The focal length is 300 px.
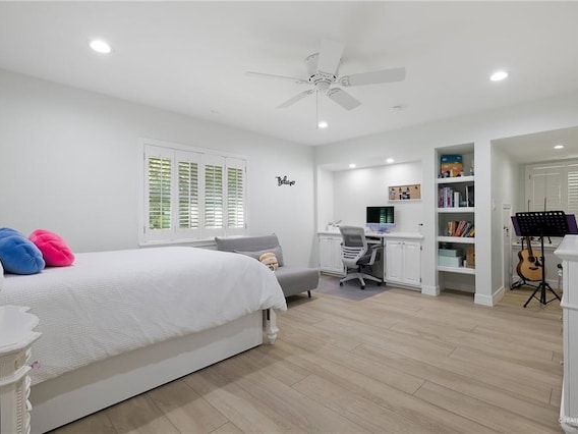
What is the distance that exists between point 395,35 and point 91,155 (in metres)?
3.25

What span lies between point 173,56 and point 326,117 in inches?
86.7

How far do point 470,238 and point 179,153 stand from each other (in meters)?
4.20

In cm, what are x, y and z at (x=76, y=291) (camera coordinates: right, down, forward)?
(-118, 42, 167)

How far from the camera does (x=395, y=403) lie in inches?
74.2

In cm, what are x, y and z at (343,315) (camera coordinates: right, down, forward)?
(66, 119, 359)

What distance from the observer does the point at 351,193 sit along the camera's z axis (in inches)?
242

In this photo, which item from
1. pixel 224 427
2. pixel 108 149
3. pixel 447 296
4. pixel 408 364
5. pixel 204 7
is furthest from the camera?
pixel 447 296

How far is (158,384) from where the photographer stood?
208cm

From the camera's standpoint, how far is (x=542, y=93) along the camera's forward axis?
3340 mm

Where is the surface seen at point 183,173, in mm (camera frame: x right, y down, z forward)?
(-1427, -587, 4050)

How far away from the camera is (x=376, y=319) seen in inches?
135

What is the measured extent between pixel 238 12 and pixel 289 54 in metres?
0.60

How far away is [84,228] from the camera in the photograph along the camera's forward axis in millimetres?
3245

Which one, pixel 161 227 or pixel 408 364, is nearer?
pixel 408 364

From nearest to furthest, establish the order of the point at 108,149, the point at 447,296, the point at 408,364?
1. the point at 408,364
2. the point at 108,149
3. the point at 447,296

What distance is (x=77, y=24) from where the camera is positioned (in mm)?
2164

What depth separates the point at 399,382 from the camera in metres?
2.13

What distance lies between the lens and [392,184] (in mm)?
5537

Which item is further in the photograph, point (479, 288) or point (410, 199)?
point (410, 199)

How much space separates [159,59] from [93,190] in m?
1.63

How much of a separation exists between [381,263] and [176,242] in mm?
3477

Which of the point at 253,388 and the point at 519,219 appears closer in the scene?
the point at 253,388
